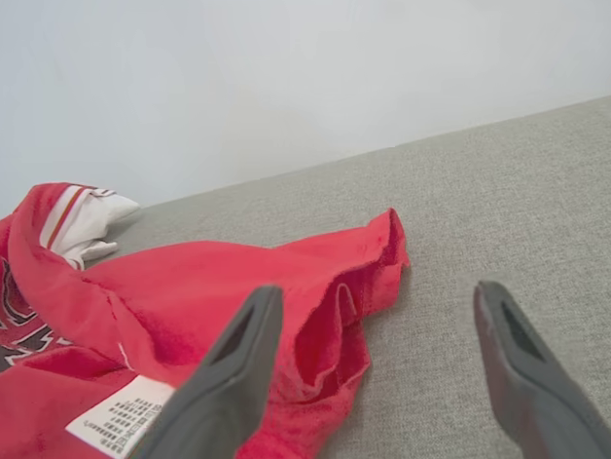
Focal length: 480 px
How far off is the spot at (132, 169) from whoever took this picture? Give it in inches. Close to 26.8 inches.
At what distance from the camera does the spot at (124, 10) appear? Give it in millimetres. 591 millimetres from the camera.
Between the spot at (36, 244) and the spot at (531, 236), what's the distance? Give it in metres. Close to 0.323 metres.
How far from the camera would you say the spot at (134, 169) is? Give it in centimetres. Approximately 68.1 centimetres.
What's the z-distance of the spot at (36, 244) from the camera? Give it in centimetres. Depth: 36.1 centimetres.
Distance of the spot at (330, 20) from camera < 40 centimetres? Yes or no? no
